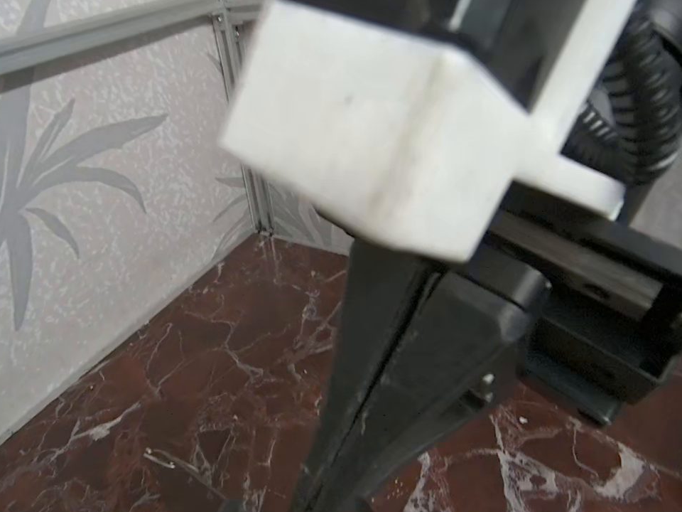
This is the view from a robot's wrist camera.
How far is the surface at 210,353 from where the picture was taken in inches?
It's roughly 25.6 inches from the lens.
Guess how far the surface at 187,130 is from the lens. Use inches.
It's 30.7 inches away.
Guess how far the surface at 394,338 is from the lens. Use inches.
The depth is 5.0 inches.
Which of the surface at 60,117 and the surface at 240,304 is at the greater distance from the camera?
the surface at 240,304
